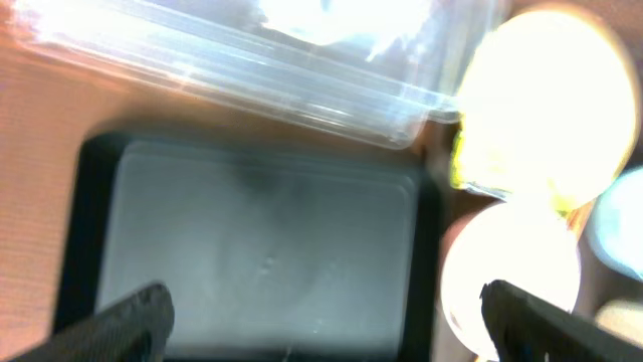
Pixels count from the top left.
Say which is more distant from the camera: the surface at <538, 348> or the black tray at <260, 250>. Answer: the black tray at <260, 250>
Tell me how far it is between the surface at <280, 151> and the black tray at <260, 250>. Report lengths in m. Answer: 0.084 m
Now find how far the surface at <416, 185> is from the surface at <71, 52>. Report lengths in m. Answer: 0.303 m
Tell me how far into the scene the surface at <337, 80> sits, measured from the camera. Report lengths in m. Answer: 0.281 m
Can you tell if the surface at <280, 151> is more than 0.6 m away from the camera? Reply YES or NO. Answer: NO
